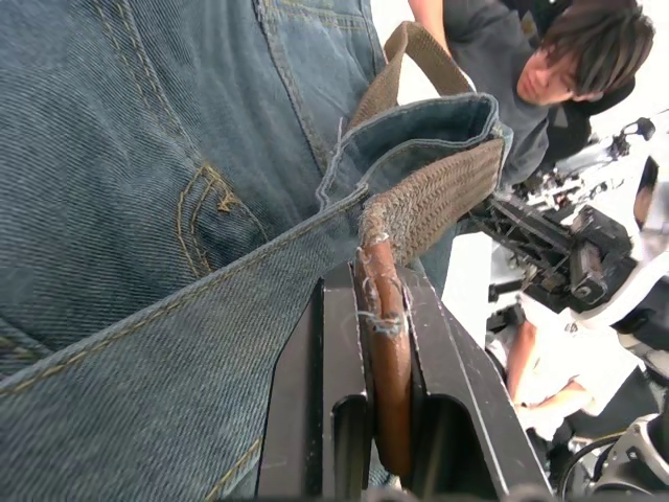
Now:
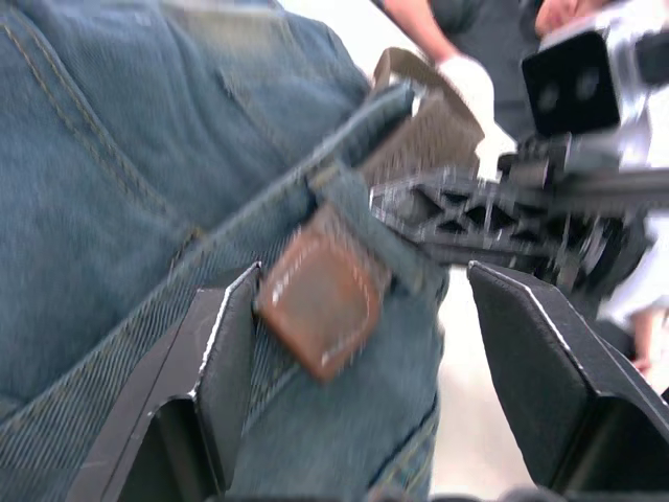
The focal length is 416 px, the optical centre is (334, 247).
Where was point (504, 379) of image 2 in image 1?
on the gripper
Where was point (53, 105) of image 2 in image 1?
out of view
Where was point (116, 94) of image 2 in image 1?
out of view
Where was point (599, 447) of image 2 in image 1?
on the gripper
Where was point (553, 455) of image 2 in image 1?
on the gripper
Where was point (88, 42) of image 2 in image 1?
out of view
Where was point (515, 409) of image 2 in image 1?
on the gripper
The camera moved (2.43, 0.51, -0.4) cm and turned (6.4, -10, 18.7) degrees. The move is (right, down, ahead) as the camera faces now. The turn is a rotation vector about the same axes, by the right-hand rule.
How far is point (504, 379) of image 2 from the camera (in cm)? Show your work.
In image 1: it moves with the camera, so can't triangulate
Estimated depth ≈ 8.2 cm
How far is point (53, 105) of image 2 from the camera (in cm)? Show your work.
In image 1: out of view, so can't triangulate
Estimated depth ≈ 13.3 cm
